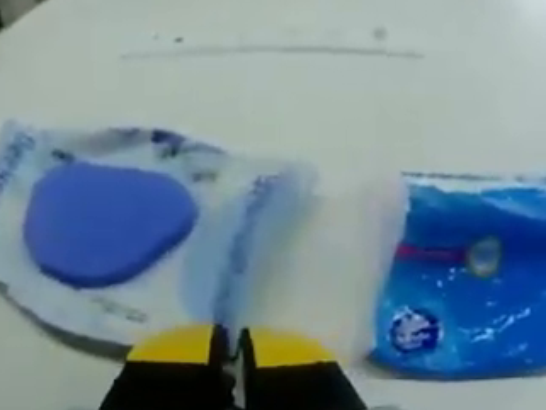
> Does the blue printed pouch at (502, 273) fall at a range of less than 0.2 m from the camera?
Yes.
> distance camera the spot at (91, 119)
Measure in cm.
25.0 cm.
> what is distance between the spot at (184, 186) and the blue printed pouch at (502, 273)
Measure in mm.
156 mm.
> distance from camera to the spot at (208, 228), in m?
0.164 m.
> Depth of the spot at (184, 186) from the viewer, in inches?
7.1 in.
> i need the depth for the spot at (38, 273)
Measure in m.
0.149 m.
